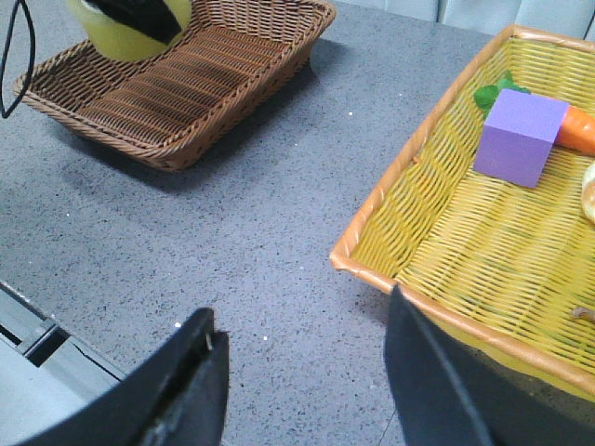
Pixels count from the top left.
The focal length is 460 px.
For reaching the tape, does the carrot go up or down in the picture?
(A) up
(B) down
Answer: (A) up
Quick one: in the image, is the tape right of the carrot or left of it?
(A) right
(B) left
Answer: (B) left
